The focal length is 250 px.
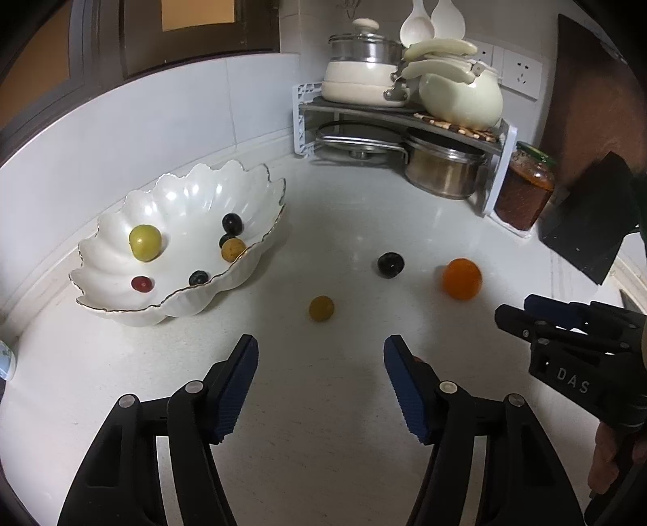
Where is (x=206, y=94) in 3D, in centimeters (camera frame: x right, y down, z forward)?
(-20.1, -31.5, 31.6)

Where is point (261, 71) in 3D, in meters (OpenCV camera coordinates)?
(-0.118, -0.402, 0.358)

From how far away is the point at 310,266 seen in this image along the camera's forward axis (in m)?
0.28

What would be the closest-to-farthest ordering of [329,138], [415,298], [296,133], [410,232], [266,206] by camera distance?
[415,298], [266,206], [410,232], [329,138], [296,133]

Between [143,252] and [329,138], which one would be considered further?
[329,138]

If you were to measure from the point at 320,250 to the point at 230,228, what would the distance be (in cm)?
11.5

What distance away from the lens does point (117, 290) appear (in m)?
0.23

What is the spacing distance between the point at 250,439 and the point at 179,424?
0.411 feet

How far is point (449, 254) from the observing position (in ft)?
0.94

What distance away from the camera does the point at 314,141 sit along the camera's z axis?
1.636ft

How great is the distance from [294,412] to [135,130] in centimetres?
43.9

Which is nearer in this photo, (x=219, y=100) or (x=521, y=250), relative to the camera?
(x=521, y=250)

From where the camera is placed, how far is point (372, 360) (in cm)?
19.8

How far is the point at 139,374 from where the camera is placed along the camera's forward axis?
17.8 centimetres

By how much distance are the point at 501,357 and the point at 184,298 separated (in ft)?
0.94

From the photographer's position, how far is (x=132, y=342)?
0.20 metres

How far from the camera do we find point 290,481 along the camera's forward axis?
0.424 feet

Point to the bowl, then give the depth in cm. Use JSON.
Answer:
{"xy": [121, 259], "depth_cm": 26.1}
